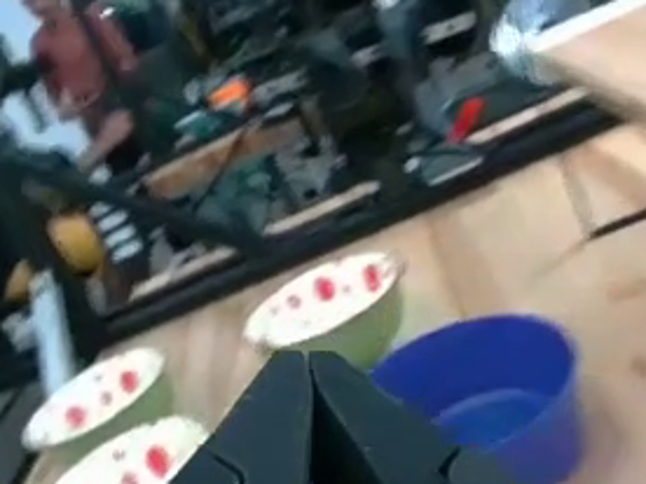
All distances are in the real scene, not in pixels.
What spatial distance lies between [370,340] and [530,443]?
17.1 centimetres

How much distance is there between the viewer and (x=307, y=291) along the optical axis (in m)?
0.584

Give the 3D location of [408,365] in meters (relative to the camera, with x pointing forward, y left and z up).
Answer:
(0.438, -0.048, -0.071)

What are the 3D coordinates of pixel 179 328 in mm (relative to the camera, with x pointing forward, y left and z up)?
(769, 149, -89)

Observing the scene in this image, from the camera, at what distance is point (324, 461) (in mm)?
92

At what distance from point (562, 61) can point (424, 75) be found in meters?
0.162

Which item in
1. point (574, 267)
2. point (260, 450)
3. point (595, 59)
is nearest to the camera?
point (260, 450)

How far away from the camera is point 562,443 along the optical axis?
1.162 ft

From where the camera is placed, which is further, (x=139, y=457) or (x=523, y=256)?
(x=523, y=256)

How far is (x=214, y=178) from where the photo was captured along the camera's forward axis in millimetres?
1787

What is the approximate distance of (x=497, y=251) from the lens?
0.609m

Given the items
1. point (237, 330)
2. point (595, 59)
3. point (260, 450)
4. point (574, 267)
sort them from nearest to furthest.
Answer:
point (260, 450) < point (595, 59) < point (574, 267) < point (237, 330)

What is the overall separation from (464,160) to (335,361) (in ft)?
2.240

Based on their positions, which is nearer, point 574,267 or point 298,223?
point 574,267

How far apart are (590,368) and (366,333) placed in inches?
5.41

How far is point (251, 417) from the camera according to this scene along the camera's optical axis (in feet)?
0.266

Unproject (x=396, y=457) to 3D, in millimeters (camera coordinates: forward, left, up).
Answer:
(74, -7, -21)

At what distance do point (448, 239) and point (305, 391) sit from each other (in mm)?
589

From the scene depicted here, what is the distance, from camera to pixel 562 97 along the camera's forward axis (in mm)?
798

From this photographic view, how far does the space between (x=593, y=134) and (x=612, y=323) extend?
33.1 centimetres

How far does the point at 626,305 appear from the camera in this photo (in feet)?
1.530

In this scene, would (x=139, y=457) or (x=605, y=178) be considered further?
(x=605, y=178)

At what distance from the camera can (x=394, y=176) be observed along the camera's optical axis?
0.770m
